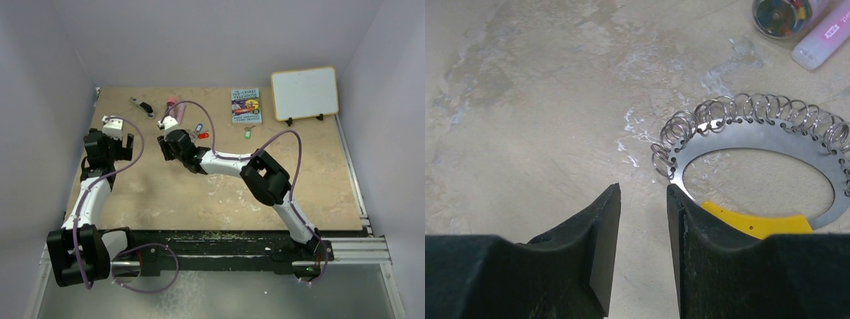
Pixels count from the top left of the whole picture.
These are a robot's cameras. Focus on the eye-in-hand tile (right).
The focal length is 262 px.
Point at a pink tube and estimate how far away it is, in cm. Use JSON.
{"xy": [823, 40], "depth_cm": 19.9}
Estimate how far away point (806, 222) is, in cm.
18.2
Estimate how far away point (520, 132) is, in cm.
24.3
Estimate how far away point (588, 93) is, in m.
0.239
